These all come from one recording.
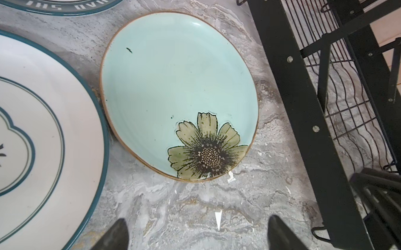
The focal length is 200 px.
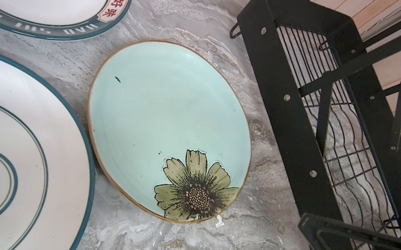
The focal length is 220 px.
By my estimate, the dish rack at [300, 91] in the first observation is 0.275 metres from the camera.
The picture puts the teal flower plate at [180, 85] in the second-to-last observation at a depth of 0.253 metres.
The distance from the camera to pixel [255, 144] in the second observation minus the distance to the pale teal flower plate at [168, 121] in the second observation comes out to 0.076 metres.
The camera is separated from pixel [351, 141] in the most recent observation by 0.450 metres.
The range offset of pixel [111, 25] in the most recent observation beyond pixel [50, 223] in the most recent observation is 0.080 metres.
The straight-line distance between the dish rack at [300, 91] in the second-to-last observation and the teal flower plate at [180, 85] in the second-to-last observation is 0.165 metres.
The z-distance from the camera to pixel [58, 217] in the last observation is 0.162 metres.
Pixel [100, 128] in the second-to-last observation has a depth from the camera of 0.184 metres.
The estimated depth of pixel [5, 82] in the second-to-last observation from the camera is 0.171 metres.
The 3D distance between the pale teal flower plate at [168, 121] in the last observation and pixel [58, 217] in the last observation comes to 0.145 metres.
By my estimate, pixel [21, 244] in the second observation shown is 0.144 metres from the camera.
